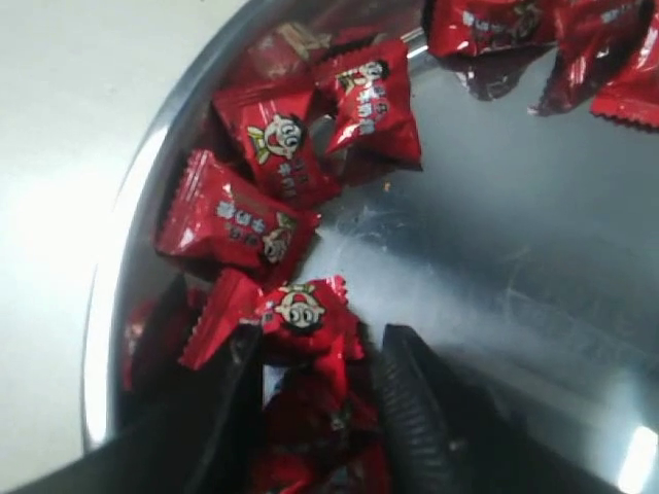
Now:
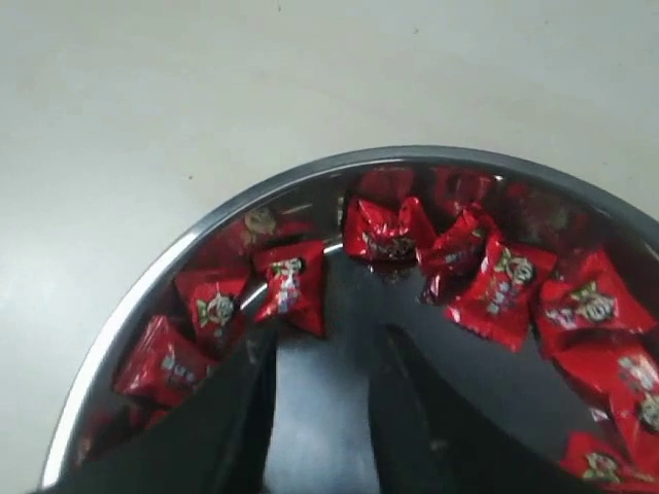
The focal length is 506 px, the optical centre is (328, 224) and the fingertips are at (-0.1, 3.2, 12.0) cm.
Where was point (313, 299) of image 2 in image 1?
[406, 111]
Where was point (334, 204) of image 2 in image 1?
out of view
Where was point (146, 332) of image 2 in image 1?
[188, 174]
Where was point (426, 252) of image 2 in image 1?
[572, 13]
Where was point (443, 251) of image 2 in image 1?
[597, 7]
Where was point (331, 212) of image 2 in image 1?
out of view
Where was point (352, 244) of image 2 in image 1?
[444, 38]
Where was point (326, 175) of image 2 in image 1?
out of view
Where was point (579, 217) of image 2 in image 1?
out of view
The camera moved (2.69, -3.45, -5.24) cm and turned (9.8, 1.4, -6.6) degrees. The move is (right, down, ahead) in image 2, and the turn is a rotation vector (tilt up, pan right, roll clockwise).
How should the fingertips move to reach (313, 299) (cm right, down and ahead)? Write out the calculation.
Match in image 1: (406, 111)
Lens distortion: small
Without the rotation = (406, 111) rotated by (-9.8, -1.4, 6.6) degrees = (399, 208)
Shift in y = 208 - 299 = -91 px
Pixels from centre = 208 - 224 = -16 px
Depth = (focal length * move down - pixels from centre * move ahead) / shift = (506 * (-3.45) - (-16) * (-5.24)) / (-91) = (-1745.7 - 83.84) / (-91) = -1829.54 / (-91) = 20.1 cm
Right of the camera = (x - centre x) * depth / focal length = (313 - 328) * 20.1 / 506 = -0.6 cm
Down from the camera = (y - centre y) * depth / focal length = (299 - 224) * 20.1 / 506 = 3.0 cm
Offset = (right, down, depth) - fingertips = (-0.6, 3.0, 20.1) - (-0.1, 3.2, 12.0) = (-0.5, -0.2, 8.1) cm
Between the fingers? no
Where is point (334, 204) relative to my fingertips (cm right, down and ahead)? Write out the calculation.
Match in image 1: out of view, so can't triangulate
Estimated depth ≈ 21.3 cm
Right of the camera = (x - centre x) * depth / focal length = (334 - 328) * 21.3 / 506 = 0.3 cm
Down from the camera = (y - centre y) * depth / focal length = (204 - 224) * 21.3 / 506 = -0.8 cm
Offset = (right, down, depth) - fingertips = (0.3, -0.8, 21.3) - (-0.1, 3.2, 12.0) = (0.4, -4.0, 9.3) cm
Between the fingers? no
